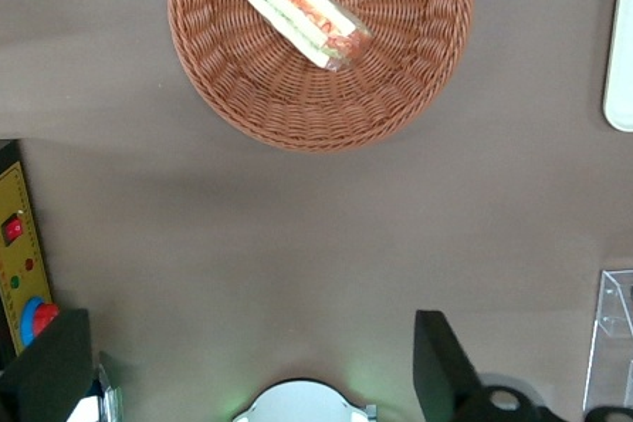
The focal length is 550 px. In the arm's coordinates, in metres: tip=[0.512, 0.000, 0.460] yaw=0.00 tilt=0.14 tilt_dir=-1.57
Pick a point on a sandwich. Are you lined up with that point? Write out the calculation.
Sandwich: pixel (297, 7)
Spot straight below the gripper: (283, 65)
Offset right in the image ~ 0.014 m
Offset up in the image ~ 0.067 m
Image right, in the arm's axes = (cos(yaw), sin(yaw)) = (cos(0.00), sin(0.00)) = (1.000, 0.000)
Image up, in the arm's axes = (-sin(yaw), cos(yaw)) = (0.000, 1.000)
Move = offset right * image right + offset up * image up = 0.014 * (1.000, 0.000) + 0.067 * (0.000, 1.000) = (0.014, 0.067) m
Goal = tip + move = (0.512, 0.000) + (0.014, 0.067) = (0.526, 0.067) m
Length of the move = sqrt(0.014**2 + 0.067**2) = 0.068 m
Lined up (within 0.02 m)? 0.068 >= 0.02, so no
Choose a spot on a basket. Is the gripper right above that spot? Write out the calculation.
Basket: pixel (266, 100)
Spot straight below the gripper: (283, 65)
Offset right in the image ~ -0.019 m
Offset up in the image ~ -0.034 m
Image right, in the arm's axes = (cos(yaw), sin(yaw)) = (cos(0.00), sin(0.00)) = (1.000, 0.000)
Image up, in the arm's axes = (-sin(yaw), cos(yaw)) = (0.000, 1.000)
Move = offset right * image right + offset up * image up = -0.019 * (1.000, 0.000) + (-0.034) * (0.000, 1.000) = (-0.019, -0.034) m
Goal = tip + move = (0.512, 0.000) + (-0.019, -0.034) = (0.493, -0.034) m
Length of the move = sqrt((-0.019)**2 + (-0.034)**2) = 0.039 m
Lined up (within 0.02 m)? 0.039 >= 0.02, so no
